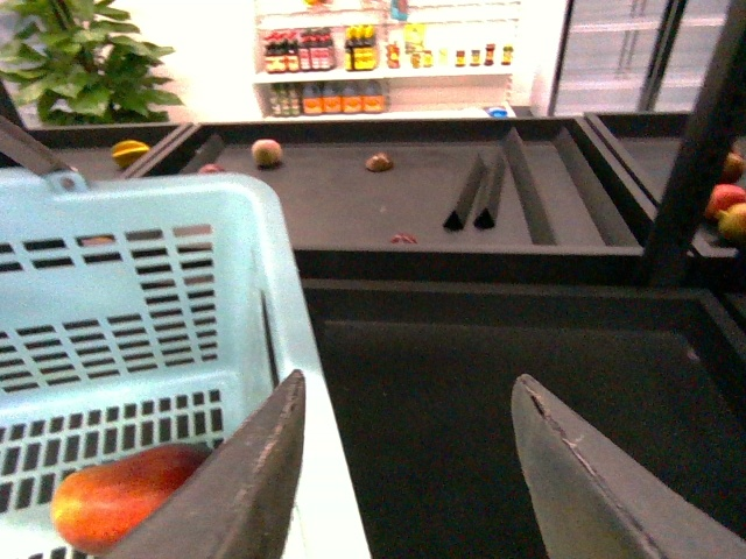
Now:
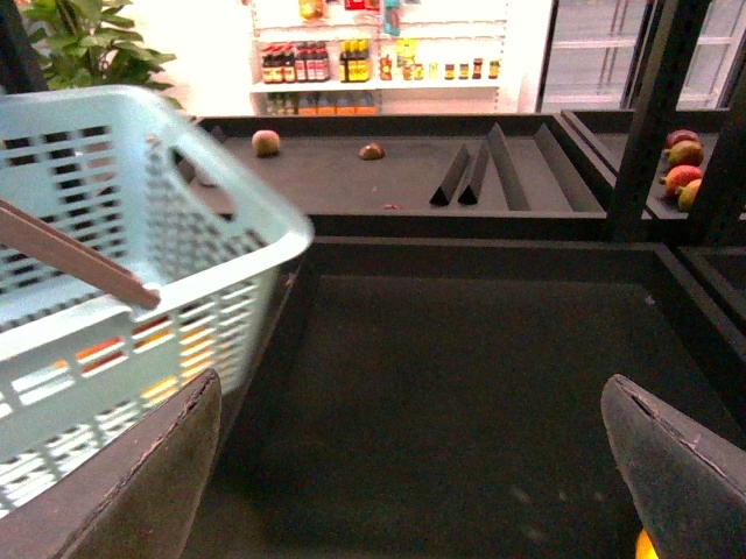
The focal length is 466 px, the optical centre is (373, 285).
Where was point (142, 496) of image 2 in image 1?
on the gripper
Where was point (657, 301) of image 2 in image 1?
[702, 356]
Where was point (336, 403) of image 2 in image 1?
hidden
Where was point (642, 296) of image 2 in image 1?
[684, 349]
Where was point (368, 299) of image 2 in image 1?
[379, 354]
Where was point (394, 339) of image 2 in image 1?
[408, 408]
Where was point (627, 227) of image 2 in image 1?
[669, 269]
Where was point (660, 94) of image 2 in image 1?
[716, 129]
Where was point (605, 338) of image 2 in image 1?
[645, 407]
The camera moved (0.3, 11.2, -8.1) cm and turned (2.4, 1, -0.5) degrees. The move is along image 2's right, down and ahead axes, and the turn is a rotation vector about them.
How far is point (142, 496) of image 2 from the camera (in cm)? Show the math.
Match in image 1: it moves with the camera, so can't triangulate
Depth ~ 7.0 cm
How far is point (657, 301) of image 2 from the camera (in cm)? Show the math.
Match in image 1: (702, 356)
Lens distortion: small
Without the rotation = (702, 356) rotated by (-2.4, -1, 0.5) degrees = (692, 378)
Disparity in y = 378 - 301 = 77 px
Pixels from centre = 378 - 285 = 93 px
Depth = (focal length * move down - pixels from centre * move ahead) / disparity = (466 * 11.2 - 93 * (-8.1)) / 77 = (5219.2 - (-753.3)) / 77 = 5972.5 / 77 = 77.6 cm
